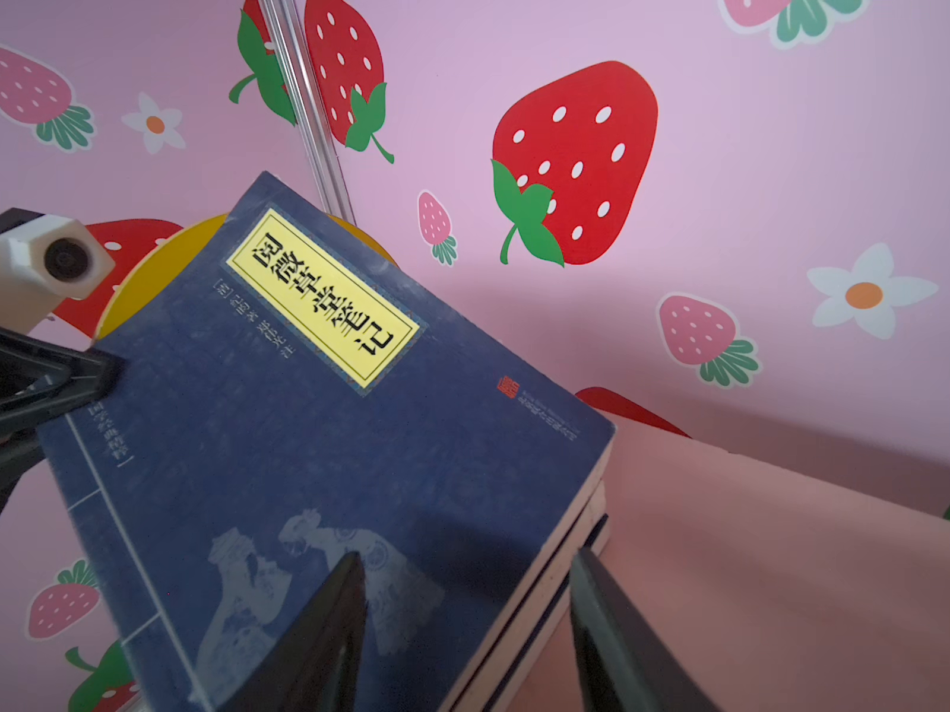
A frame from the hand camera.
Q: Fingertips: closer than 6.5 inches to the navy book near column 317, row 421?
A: Yes.
